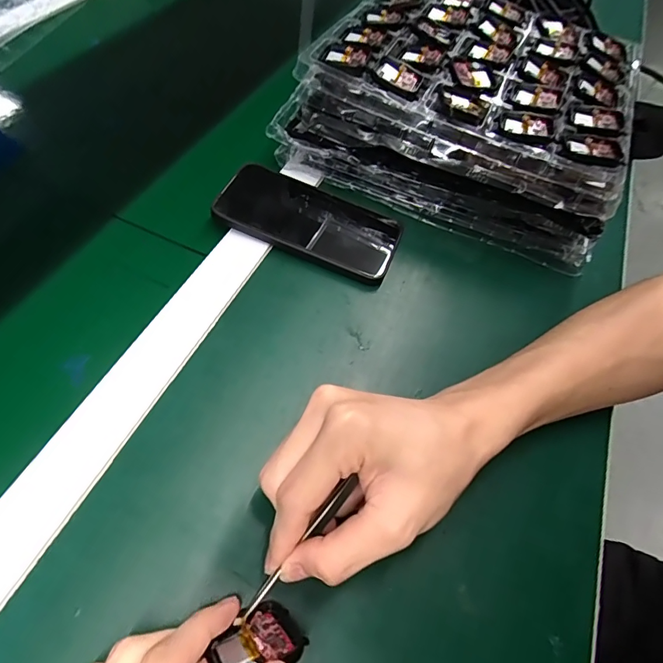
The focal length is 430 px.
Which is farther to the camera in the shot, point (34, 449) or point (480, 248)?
point (34, 449)

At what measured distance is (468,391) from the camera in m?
0.276

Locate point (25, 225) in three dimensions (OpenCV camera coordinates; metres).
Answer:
(-0.840, -0.291, 1.142)

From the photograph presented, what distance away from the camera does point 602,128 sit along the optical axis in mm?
375

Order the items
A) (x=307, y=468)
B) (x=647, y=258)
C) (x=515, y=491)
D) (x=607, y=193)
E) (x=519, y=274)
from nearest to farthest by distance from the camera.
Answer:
(x=307, y=468)
(x=515, y=491)
(x=607, y=193)
(x=519, y=274)
(x=647, y=258)

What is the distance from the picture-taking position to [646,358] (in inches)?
11.99

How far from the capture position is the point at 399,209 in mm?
418

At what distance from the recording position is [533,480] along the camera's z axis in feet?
0.994

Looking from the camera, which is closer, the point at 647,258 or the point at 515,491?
the point at 515,491

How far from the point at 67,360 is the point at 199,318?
44.83 inches

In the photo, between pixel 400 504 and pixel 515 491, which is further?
pixel 515 491

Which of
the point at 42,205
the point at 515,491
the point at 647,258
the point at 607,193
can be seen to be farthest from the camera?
the point at 647,258

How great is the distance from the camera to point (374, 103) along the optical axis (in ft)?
1.217

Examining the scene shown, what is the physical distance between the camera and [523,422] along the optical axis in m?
0.266

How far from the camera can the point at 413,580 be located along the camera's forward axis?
26.1 centimetres

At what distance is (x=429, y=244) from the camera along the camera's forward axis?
0.412 m

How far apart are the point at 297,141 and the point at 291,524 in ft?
1.090

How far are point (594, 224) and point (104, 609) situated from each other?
1.399ft

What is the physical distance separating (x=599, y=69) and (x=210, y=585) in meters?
0.539

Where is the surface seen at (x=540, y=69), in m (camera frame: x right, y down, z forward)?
(0.194, -0.244, 0.407)

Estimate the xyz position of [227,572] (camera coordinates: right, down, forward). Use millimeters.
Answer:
(-60, 136, 249)

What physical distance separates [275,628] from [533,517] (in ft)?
0.569

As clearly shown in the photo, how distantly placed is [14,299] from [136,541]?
4.123ft
